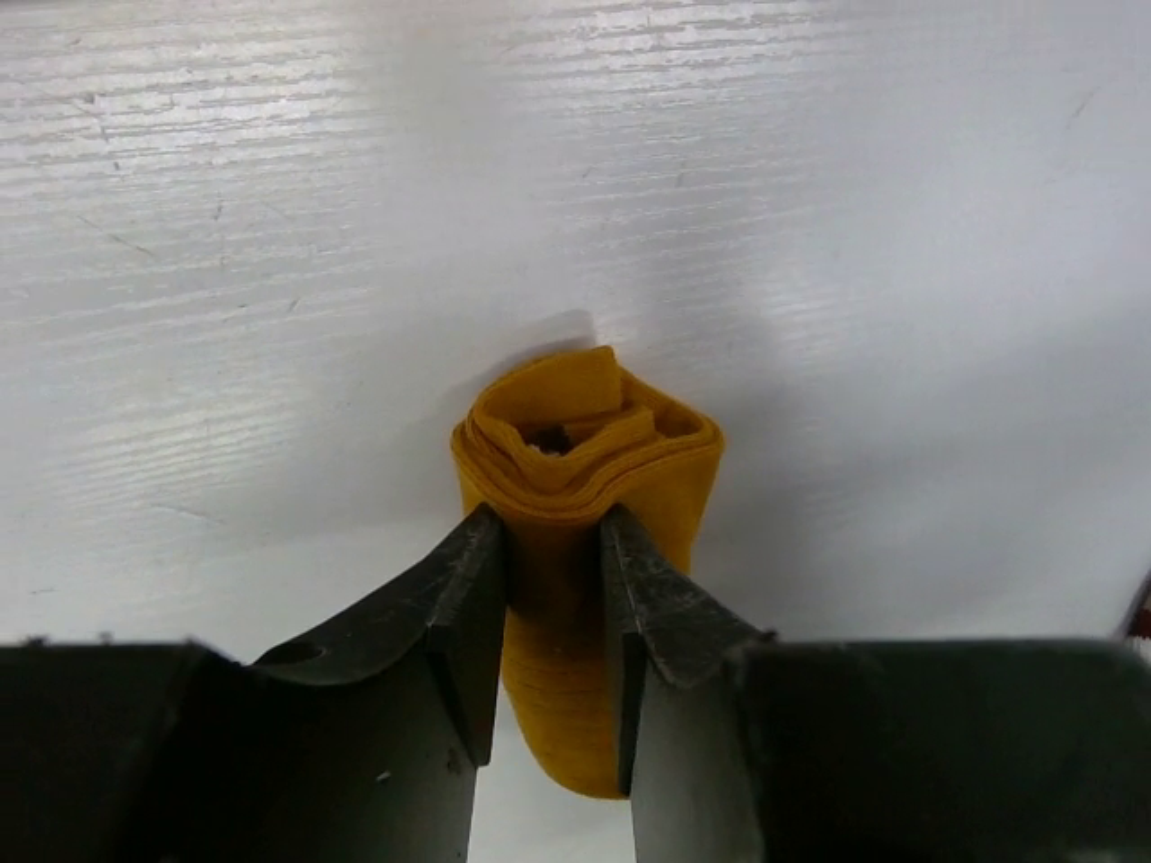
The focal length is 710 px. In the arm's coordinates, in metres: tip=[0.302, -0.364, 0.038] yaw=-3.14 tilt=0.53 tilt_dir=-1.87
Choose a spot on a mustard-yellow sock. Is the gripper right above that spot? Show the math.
Mustard-yellow sock: at (565, 439)
Where the gripper would land: (553, 518)
Offset right in the image ≈ 0.005 m
Offset up in the image ≈ 0.012 m
Image right, in the arm's axes = (cos(yaw), sin(yaw)) = (cos(-3.14), sin(-3.14)) = (-1.000, -0.002)
Image up, in the arm's axes = (-sin(yaw), cos(yaw)) = (0.002, -1.000)
Move = offset right × image right + offset up × image up = 0.005 × (-1.000, -0.002) + 0.012 × (0.002, -1.000) = (-0.005, -0.012) m
Goal = tip + move = (0.302, -0.364) + (-0.005, -0.012) = (0.297, -0.376) m
Distance to move = √((-0.005)² + (-0.012)²) = 0.013 m
Lined up (within 0.02 m)? 0.013 < 0.02, so yes
